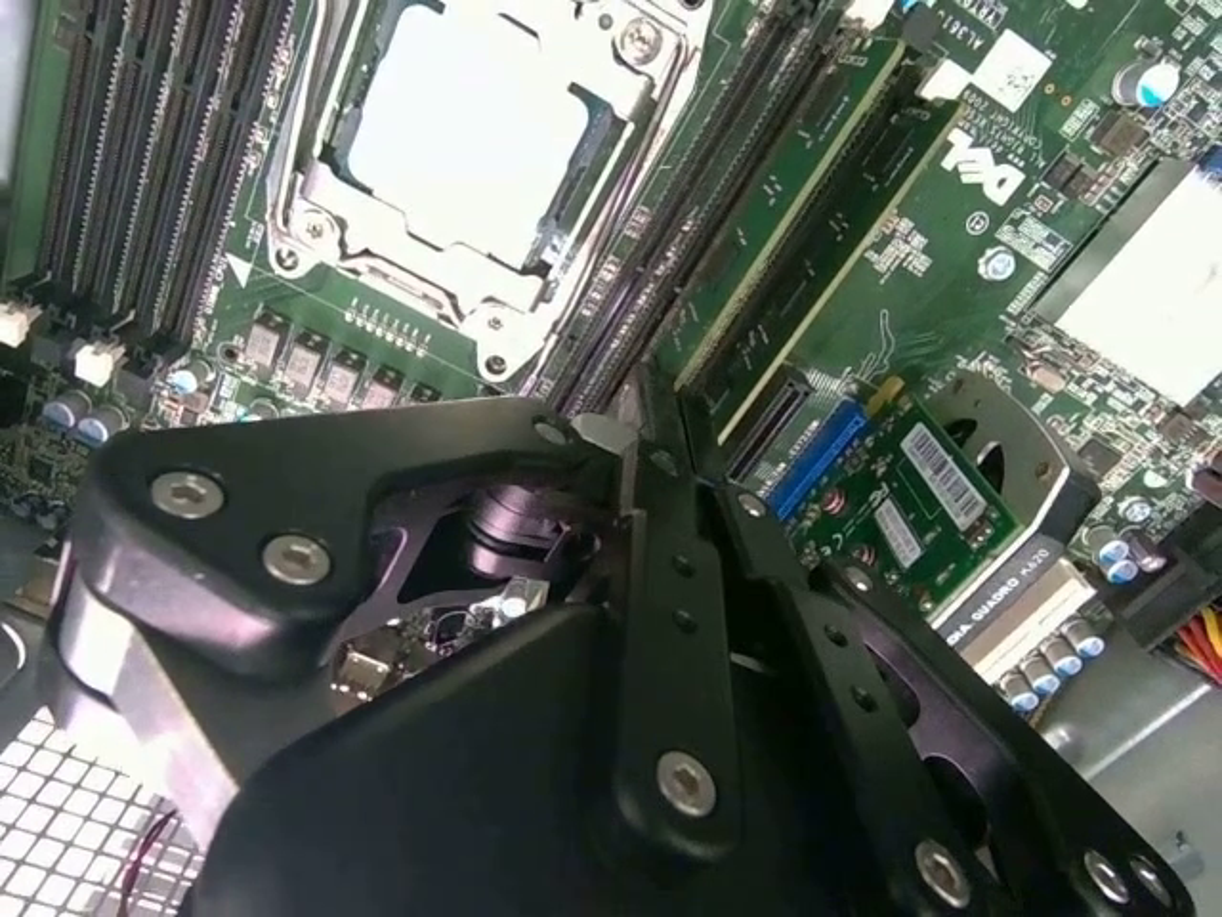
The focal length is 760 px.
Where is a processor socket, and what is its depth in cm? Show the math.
Position in the image: (478, 153)
Endpoints: (339, 64), (624, 209)
Size in pixels = √((624 − 339)² + (209 − 64)²) = 320 px
True size ≈ 6.7 cm
Distance from the camera = focal length × true size / size in pixels = 760 × 6.7 / 320 = 15.9 cm
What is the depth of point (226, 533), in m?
0.072
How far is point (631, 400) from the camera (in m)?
0.162
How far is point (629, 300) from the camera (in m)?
0.185
